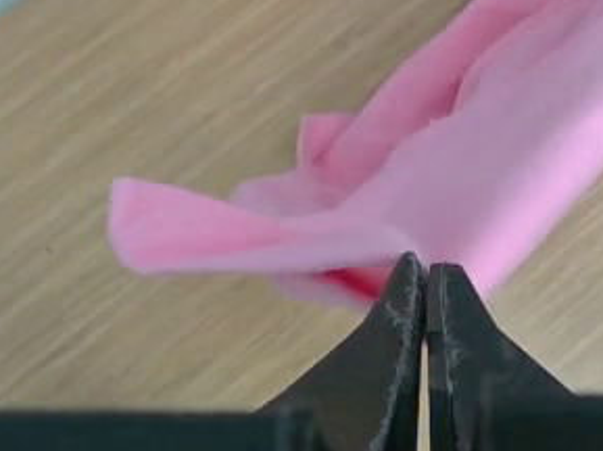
- distance camera the spot at 165,140
- 55.9 cm.
- distance camera the spot at 97,368
- 54.4 cm.
- distance camera the spot at 36,9
- 58.6 cm.
- distance camera the spot at 299,207
- 51.5 cm.
- distance camera the spot at 153,143
- 56.0 cm.
